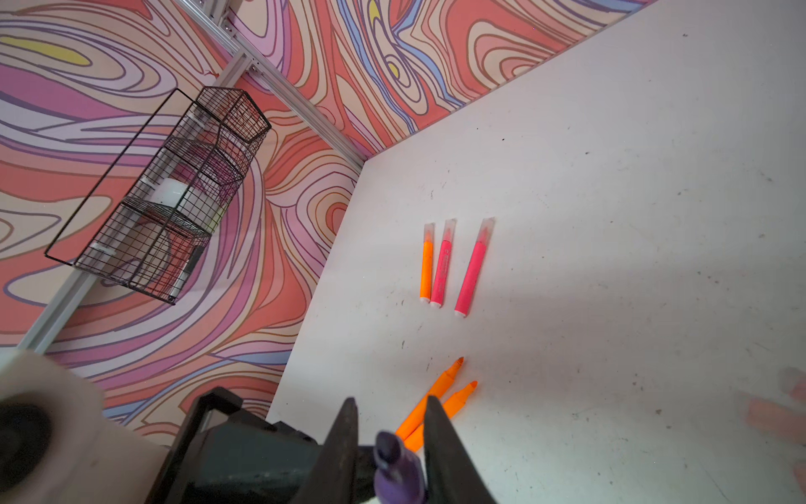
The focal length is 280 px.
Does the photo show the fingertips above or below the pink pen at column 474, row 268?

In the photo, the fingertips are below the pink pen at column 474, row 268.

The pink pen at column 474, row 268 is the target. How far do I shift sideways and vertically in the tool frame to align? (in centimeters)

You'd move 11.2cm right and 10.0cm down.

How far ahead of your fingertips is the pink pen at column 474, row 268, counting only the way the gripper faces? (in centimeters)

Close to 26.8cm.

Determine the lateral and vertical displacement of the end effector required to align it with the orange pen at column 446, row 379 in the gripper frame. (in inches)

It's 2.6in right and 7.3in down.

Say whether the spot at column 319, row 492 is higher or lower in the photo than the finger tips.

In the photo, the spot at column 319, row 492 appears lower than the finger tips.

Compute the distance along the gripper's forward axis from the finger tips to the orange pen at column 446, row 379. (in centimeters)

The orange pen at column 446, row 379 is 17.2cm ahead.

